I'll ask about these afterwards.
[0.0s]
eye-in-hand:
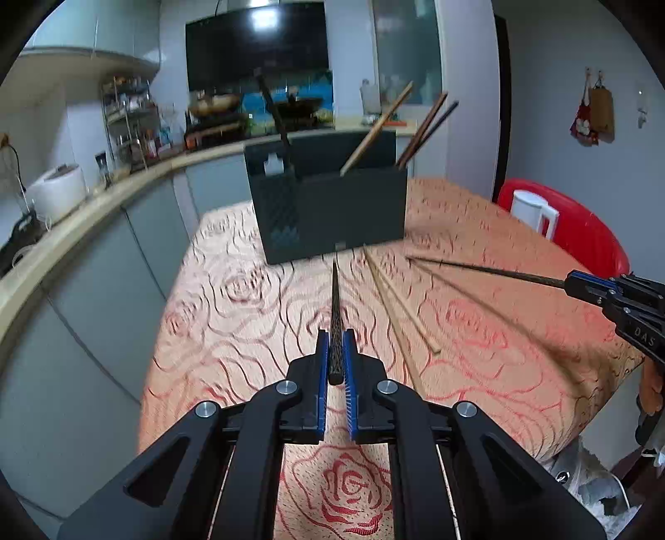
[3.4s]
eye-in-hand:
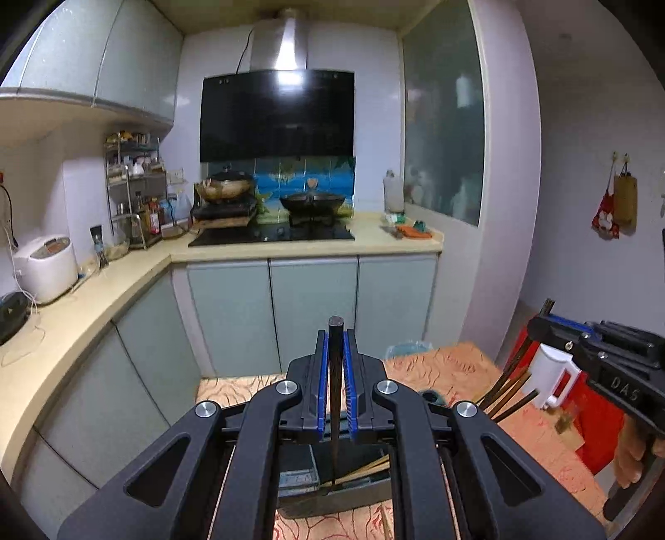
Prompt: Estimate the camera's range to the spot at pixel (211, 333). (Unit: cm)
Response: 108.9

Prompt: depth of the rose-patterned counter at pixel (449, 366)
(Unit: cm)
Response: 51.3

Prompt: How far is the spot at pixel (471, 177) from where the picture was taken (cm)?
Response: 81.9

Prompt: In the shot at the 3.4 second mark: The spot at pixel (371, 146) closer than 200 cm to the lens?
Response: Yes

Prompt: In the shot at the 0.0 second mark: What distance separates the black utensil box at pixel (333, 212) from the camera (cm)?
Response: 32.4

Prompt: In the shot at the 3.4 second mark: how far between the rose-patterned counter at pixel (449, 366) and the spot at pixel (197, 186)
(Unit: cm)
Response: 123.6

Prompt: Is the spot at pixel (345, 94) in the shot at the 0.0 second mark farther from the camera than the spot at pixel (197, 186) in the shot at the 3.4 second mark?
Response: Yes

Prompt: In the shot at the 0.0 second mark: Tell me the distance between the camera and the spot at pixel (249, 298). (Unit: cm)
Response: 29.6

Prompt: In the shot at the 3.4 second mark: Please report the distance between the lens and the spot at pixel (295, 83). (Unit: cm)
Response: 107.2

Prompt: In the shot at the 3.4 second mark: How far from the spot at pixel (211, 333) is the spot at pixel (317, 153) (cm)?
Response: 105.9

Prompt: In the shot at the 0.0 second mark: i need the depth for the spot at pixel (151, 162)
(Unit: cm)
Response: 102.6

